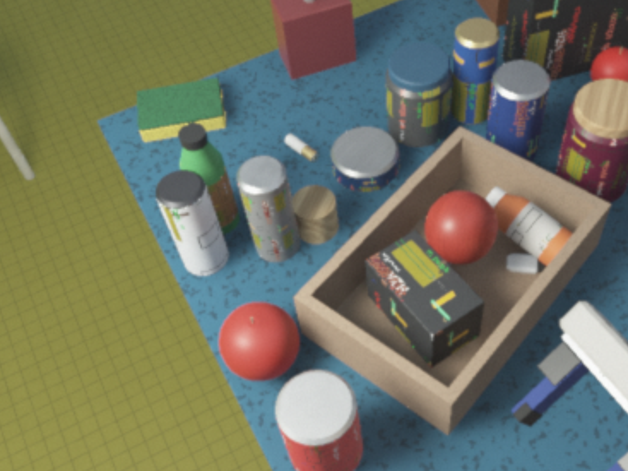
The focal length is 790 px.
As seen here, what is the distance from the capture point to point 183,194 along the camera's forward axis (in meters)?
0.842

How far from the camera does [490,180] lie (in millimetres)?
950

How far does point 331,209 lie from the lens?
0.921 meters

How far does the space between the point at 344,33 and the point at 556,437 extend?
0.608 metres

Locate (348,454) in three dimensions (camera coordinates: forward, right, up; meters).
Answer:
(0.733, 0.032, -0.207)

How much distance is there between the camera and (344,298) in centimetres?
89.5

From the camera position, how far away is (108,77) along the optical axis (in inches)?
101.36

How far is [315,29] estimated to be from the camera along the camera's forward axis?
1.074 m

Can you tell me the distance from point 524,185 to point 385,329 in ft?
0.771

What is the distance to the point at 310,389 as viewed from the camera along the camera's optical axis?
28.22 inches

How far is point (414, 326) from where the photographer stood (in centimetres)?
80.9

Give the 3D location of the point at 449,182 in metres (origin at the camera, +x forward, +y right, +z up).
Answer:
(0.969, 0.166, 0.065)

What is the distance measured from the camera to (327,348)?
2.813ft

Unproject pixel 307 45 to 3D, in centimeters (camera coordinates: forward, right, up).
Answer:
(108.9, -0.8, 25.5)
